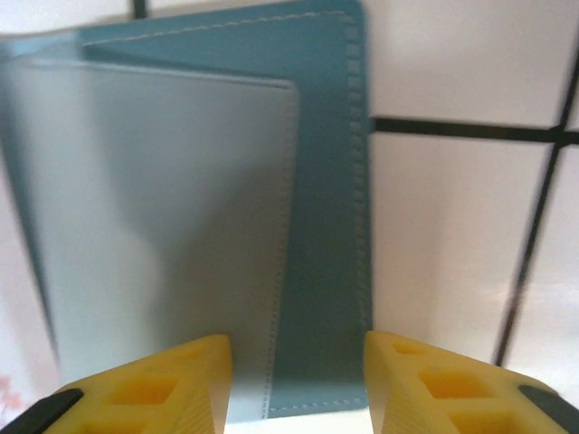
What's the range from the camera to pixel [194, 44]? In meters, please. 0.077
Range to pixel [457, 153]? In meters, please. 0.087
Say which is nearer to the lens: pixel [509, 344] or pixel [511, 404]. pixel [511, 404]
For this image, is pixel [484, 99] less than 0.19 metres away from the camera? Reply YES or NO. YES
what is distance between pixel [509, 344] and pixel [344, 135]
In meters, please. 0.079
